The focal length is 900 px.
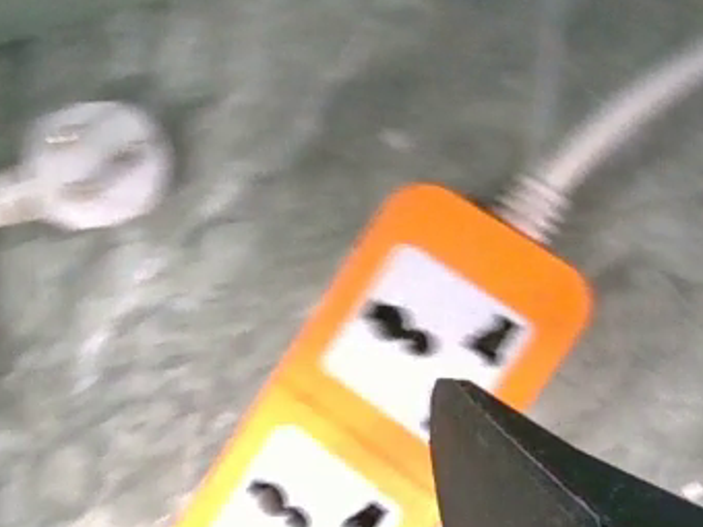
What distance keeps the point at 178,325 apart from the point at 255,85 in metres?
0.07

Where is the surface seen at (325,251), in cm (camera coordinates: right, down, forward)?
(-0.8, -0.3, 23.7)

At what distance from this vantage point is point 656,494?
9.7cm

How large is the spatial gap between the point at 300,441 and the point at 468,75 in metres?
0.10

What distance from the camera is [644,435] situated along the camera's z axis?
217mm

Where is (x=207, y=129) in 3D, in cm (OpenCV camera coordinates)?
(-4.0, -3.7, 24.6)

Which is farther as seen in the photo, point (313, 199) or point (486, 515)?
point (313, 199)

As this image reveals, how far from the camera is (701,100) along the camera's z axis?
21.7 cm

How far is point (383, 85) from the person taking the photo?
235 mm

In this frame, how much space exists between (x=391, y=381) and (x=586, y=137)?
7.6 cm

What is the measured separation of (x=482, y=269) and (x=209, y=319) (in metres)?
0.08

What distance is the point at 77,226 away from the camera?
0.762 feet

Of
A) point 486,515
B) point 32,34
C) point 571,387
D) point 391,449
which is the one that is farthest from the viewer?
point 32,34

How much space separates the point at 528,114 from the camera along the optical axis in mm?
226

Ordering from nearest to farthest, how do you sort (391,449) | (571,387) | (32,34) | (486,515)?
(486,515) → (391,449) → (571,387) → (32,34)

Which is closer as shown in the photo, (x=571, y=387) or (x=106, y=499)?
(x=571, y=387)

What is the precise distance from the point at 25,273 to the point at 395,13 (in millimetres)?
130

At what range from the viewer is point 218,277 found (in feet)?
0.80

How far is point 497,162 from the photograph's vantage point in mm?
227

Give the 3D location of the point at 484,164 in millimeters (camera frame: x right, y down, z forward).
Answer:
(32, -24, 228)

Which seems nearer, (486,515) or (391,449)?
(486,515)

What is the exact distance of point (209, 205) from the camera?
0.805 feet

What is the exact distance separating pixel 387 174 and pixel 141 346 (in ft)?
0.28
